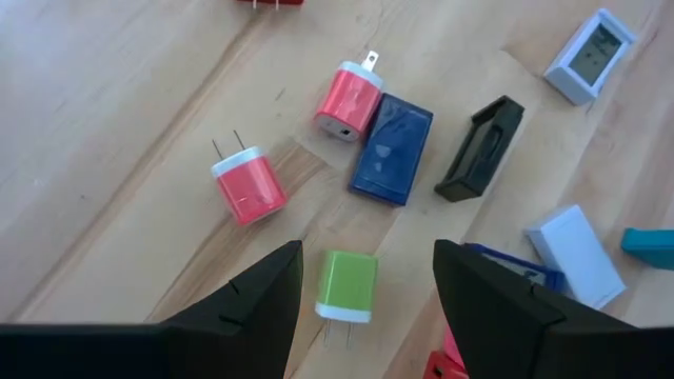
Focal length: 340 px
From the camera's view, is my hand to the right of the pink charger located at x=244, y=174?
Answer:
Yes.
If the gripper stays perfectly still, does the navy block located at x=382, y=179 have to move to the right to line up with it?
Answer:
No.
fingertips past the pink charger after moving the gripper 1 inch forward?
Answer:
No.
